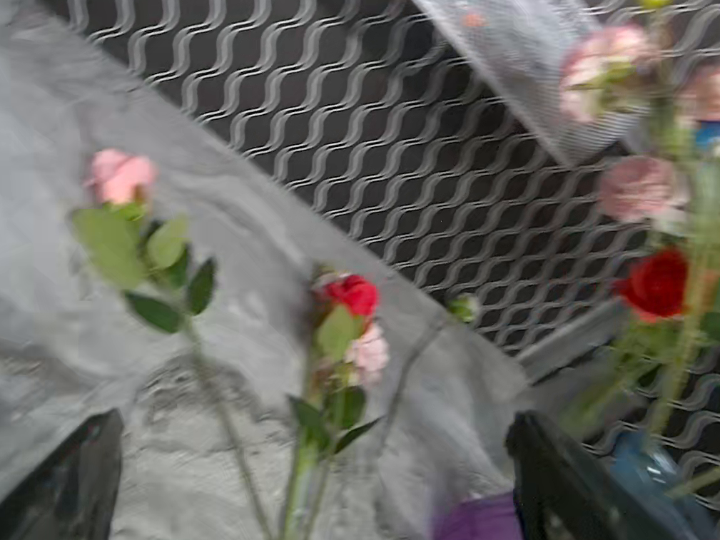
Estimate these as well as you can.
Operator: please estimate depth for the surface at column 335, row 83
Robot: Approx. 634 mm.
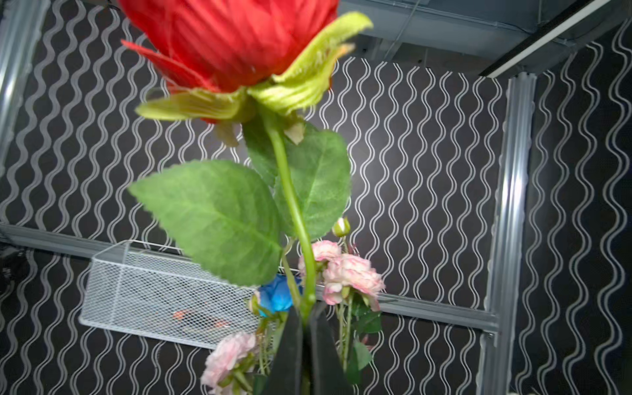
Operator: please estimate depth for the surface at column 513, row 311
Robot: Approx. 478 mm.
